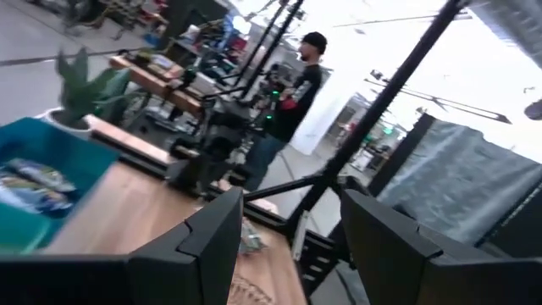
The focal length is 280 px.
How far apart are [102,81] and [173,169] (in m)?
0.278

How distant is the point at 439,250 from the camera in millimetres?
61

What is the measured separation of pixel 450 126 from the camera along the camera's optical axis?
226.0 cm

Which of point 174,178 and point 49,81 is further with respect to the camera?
point 49,81

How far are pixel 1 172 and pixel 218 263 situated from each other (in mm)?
597

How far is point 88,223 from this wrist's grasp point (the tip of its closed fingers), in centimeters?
53.6

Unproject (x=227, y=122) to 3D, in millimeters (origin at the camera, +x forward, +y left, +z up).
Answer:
(635, 106, 76)

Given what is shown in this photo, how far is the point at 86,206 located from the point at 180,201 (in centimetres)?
23.1

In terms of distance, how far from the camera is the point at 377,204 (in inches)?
3.50

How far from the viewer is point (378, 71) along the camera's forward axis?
4414mm

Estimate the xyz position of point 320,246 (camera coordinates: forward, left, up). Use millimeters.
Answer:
(958, -166, -318)

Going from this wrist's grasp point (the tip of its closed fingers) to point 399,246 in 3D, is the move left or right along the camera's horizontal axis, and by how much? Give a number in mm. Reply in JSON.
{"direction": "right", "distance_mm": 21}

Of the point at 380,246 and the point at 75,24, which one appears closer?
the point at 380,246

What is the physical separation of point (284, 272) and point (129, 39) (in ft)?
16.376

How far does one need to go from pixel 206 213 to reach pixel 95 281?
0.046 m

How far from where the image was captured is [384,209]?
85 mm

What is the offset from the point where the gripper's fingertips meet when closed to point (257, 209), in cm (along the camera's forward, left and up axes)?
(79.2, 6.0, -16.0)

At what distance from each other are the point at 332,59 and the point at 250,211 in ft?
13.497

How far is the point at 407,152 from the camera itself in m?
2.341

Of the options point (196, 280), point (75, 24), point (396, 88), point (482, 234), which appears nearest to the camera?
point (196, 280)

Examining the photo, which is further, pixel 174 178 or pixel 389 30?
pixel 389 30

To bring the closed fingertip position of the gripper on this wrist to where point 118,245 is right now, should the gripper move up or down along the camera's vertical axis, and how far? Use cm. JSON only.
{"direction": "down", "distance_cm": 14.5}

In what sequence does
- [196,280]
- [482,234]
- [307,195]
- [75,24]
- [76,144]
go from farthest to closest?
1. [75,24]
2. [482,234]
3. [307,195]
4. [76,144]
5. [196,280]

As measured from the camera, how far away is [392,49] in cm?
428.8

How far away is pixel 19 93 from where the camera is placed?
2141 mm

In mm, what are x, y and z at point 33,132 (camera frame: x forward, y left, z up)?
(563, 498, 47)

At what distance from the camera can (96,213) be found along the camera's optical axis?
20.87 inches
